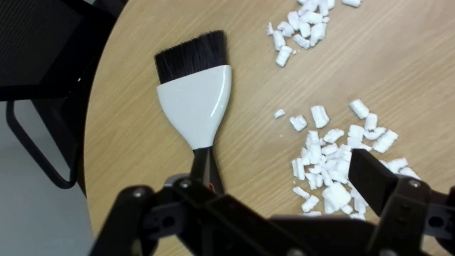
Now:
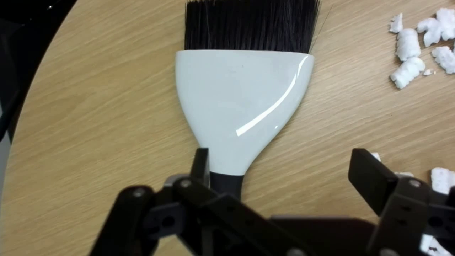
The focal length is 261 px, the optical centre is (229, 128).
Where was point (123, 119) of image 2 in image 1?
[141, 136]
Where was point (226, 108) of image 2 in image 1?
[189, 111]
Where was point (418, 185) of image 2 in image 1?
on the gripper
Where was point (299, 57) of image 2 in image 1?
[221, 67]
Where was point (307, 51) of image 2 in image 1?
[224, 63]
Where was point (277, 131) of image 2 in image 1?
[221, 114]
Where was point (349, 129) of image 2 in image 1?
[263, 99]
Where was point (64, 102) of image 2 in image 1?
[105, 138]
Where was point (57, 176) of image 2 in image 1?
[115, 183]
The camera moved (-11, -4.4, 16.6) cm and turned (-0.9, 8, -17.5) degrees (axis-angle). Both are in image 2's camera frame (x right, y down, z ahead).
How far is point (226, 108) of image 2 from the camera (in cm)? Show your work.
Match in image 1: (189, 111)
Lens distortion: small
Corrected for the turn = (189, 111) rotated by (0.9, -8, 17.5) degrees = (159, 89)
Shift in x = 159 − 226 = -67 px
Pixels from centre = 159 − 229 = -70 px
Depth = (focal length × move right − pixels from centre × move ahead) / shift = (261 × (-11) − (-70) × 16.6) / (-67) = (-2871 − (-1162)) / (-67) = -1709 / (-67) = 25.5 cm
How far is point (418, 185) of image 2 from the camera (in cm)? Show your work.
Match in image 1: it moves with the camera, so can't triangulate
Estimated depth ≈ 11.4 cm
